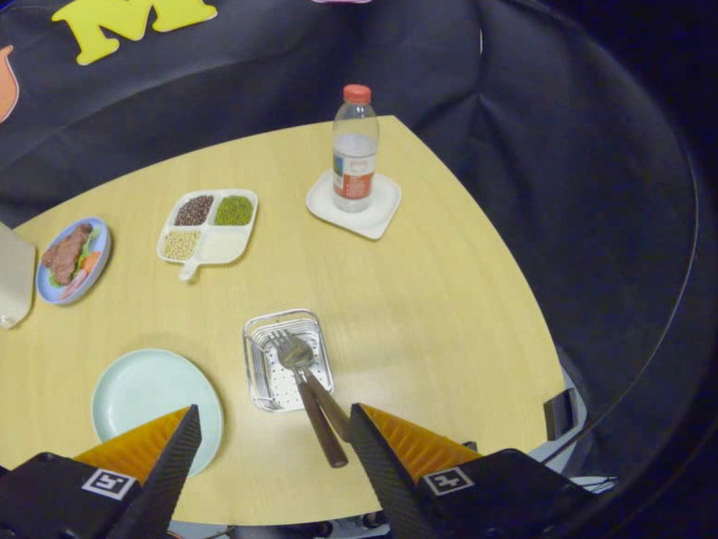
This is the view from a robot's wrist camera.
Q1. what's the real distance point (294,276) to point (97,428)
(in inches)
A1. Straight line: 14.5 inches.

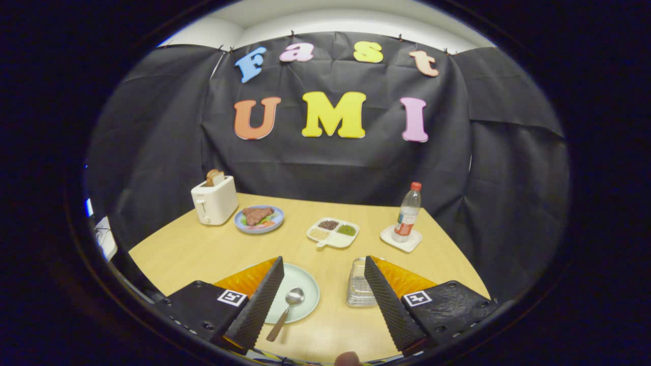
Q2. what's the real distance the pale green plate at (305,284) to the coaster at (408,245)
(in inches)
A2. Straight line: 13.3 inches.

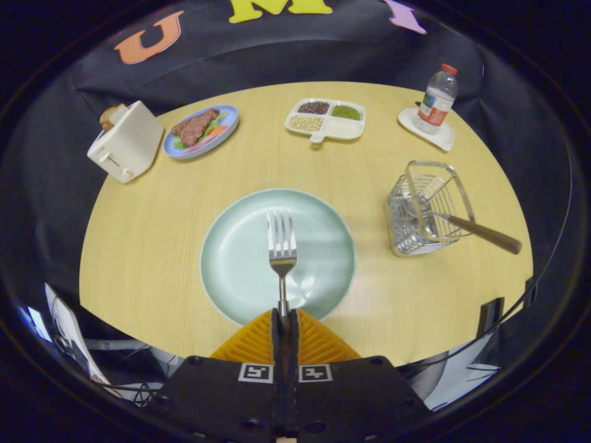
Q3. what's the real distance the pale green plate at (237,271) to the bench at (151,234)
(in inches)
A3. Straight line: 7.6 inches.

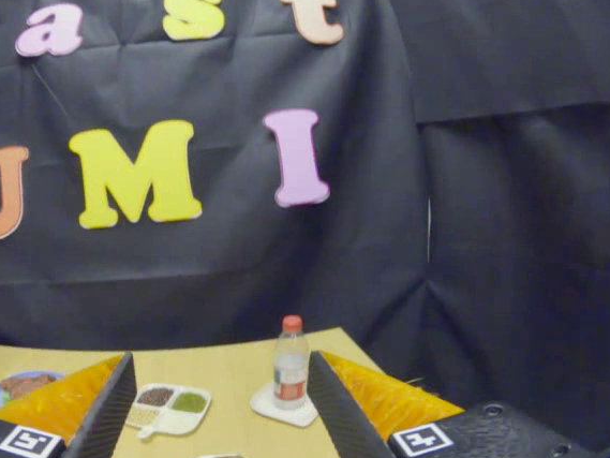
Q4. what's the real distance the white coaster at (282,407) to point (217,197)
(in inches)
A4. Straight line: 23.3 inches.

